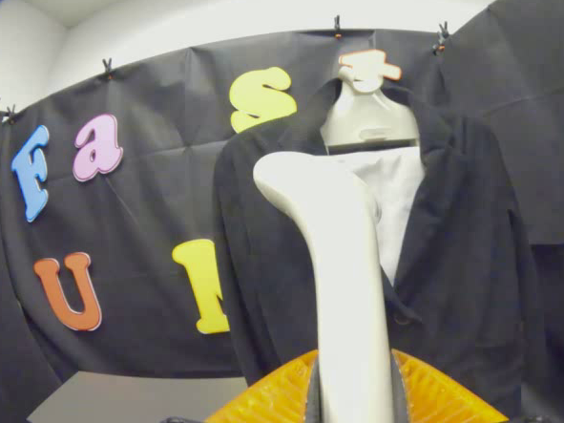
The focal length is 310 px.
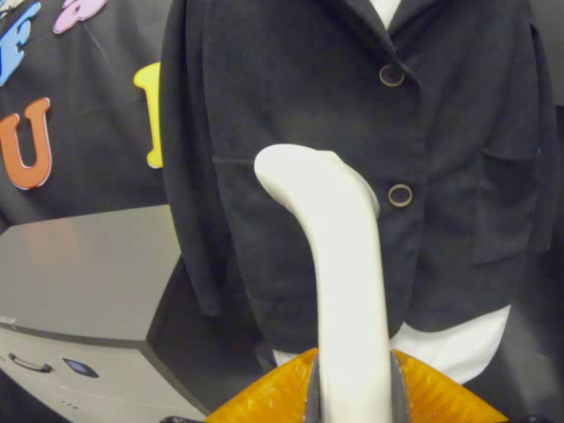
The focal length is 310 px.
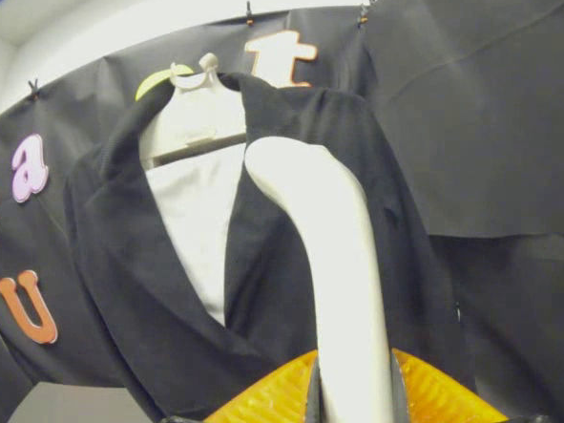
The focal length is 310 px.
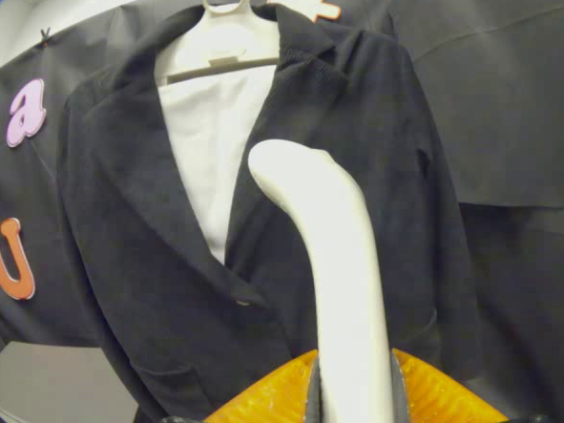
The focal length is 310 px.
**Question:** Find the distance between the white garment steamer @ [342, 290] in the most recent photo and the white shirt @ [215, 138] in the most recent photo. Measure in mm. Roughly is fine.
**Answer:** 207 mm

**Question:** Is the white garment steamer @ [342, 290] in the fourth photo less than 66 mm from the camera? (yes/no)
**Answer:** No

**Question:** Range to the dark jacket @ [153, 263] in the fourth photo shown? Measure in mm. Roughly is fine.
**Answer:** 258 mm

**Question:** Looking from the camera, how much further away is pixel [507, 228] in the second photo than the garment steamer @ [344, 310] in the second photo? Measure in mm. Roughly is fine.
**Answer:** 163 mm

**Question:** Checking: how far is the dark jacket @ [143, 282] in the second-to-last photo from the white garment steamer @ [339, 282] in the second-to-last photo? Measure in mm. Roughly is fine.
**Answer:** 226 mm

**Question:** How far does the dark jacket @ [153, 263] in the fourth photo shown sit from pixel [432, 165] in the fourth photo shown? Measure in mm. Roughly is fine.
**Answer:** 299 mm

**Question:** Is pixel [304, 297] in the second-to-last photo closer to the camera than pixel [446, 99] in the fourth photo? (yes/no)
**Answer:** Yes

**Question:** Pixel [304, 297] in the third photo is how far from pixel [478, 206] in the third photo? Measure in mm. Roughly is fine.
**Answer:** 388 mm

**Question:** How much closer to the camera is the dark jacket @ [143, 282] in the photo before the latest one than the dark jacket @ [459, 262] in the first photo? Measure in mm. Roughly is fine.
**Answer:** 58 mm

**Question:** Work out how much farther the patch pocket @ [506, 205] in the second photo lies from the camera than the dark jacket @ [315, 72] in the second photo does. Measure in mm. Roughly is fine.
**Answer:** 38 mm

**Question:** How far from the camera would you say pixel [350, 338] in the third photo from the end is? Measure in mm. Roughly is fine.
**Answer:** 109 mm

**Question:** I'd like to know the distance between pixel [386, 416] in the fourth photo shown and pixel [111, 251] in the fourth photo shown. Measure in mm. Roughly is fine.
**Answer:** 267 mm

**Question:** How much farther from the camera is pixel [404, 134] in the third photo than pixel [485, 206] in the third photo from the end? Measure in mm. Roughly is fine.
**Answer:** 419 mm

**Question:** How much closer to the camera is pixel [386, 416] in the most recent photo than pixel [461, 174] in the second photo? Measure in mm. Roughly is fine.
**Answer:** 186 mm

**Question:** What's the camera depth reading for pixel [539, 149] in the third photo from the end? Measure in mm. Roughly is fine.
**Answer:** 252 mm

